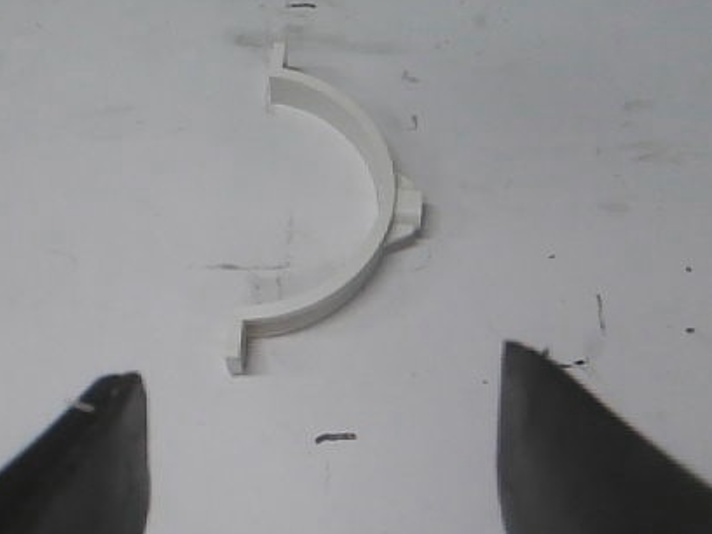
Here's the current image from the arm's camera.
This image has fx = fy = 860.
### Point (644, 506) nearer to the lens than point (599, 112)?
Yes.

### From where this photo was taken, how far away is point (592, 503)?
3.5 inches.

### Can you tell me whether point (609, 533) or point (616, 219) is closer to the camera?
Point (609, 533).

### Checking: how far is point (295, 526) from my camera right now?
12.4 inches.

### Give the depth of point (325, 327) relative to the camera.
13.7 inches.

